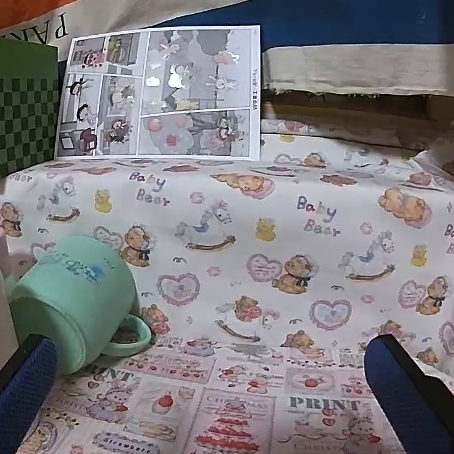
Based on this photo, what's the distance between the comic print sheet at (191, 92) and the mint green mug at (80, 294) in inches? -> ~9.4 inches
